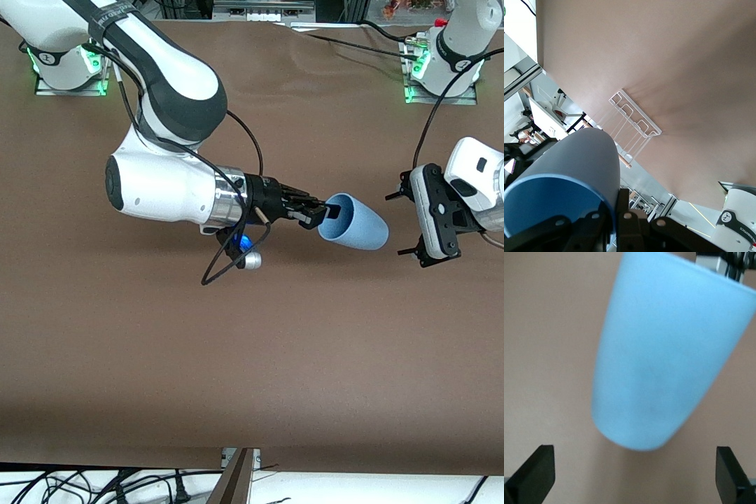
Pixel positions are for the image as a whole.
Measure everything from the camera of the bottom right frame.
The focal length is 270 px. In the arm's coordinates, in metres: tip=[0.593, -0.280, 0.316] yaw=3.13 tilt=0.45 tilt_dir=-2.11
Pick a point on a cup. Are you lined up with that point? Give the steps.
Cup: at (666, 366)
Spot straight below the gripper: (626, 447)
Error right in the picture ≈ 0.018 m
Error up in the picture ≈ 0.051 m
Picture right, in the arm's axes = (cos(yaw), sin(yaw)) = (cos(3.13), sin(3.13)) = (-1.000, 0.012)
Picture up, in the arm's axes = (-sin(yaw), cos(yaw)) = (-0.012, -1.000)
Move = error right × picture right + error up × picture up = 0.018 × (-1.000, 0.012) + 0.051 × (-0.012, -1.000) = (-0.019, -0.051) m
Target = tip + move = (0.593, -0.280) + (-0.019, -0.051) = (0.574, -0.331) m
Length of the move = √((-0.019)² + (-0.051)²) = 0.054 m
Lined up (within 0.02 m)? 0.054 ≥ 0.02, so no
